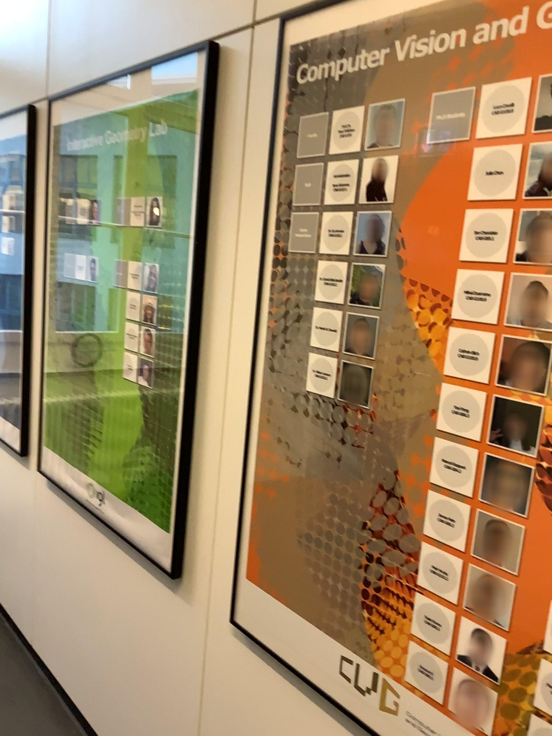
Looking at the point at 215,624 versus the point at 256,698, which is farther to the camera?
the point at 215,624

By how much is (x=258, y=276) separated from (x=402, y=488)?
0.56 m

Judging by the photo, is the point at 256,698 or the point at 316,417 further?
the point at 256,698

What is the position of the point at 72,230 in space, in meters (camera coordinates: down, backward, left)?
(-0.43, -2.03, 0.67)

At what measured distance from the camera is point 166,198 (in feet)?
5.17

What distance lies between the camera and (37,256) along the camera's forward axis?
2188 millimetres

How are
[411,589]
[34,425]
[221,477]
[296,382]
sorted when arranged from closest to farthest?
1. [411,589]
2. [296,382]
3. [221,477]
4. [34,425]

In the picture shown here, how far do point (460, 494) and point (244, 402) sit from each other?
58 centimetres

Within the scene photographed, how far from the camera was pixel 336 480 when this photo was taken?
1142 millimetres

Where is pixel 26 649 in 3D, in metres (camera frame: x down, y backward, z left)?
(1.20, -2.53, 1.03)

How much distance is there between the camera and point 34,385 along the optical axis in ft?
7.46

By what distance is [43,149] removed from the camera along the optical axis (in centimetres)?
219

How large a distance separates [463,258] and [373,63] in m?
0.38

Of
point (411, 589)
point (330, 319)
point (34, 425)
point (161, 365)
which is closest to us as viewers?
point (411, 589)

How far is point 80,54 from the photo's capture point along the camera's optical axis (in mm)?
1963

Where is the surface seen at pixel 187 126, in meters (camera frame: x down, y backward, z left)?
(-0.56, -1.48, 0.21)

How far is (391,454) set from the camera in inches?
41.1

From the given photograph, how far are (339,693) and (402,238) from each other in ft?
2.82

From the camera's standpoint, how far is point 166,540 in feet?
5.35

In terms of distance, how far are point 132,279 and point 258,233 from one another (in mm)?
525

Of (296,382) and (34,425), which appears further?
(34,425)

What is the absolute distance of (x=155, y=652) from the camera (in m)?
1.74

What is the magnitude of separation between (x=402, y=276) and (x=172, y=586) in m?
1.10
